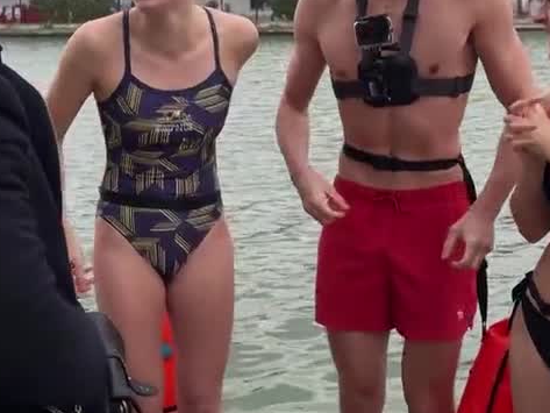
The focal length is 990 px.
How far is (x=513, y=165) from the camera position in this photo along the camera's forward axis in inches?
122

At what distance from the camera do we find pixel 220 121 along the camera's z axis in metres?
3.36

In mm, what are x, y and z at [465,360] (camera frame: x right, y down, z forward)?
(1166, 938, 6198)

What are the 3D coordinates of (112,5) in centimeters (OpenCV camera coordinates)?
(-890, -1100, 5363)

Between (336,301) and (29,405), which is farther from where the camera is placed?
(336,301)

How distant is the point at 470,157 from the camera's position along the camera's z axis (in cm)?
1277

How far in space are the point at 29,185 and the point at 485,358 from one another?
198 centimetres

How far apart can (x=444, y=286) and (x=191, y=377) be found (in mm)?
897

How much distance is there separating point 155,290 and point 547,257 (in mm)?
1253

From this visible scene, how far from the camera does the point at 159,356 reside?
3320 mm

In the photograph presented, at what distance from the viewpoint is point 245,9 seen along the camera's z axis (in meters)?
56.1

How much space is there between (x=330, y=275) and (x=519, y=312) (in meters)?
0.77

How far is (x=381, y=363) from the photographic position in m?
3.48

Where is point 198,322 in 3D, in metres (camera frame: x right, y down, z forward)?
(-0.26, 0.39, 3.33)

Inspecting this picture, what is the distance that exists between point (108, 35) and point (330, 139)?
1143 cm

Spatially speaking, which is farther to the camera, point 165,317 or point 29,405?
point 165,317

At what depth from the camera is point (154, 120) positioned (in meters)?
3.20

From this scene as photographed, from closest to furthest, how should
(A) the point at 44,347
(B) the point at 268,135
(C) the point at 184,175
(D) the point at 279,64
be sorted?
(A) the point at 44,347
(C) the point at 184,175
(B) the point at 268,135
(D) the point at 279,64

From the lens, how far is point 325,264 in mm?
3501

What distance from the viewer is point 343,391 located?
11.6ft

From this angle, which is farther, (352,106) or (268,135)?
(268,135)

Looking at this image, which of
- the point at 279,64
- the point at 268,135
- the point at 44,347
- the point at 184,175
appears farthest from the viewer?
the point at 279,64

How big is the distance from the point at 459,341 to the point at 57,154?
7.01ft
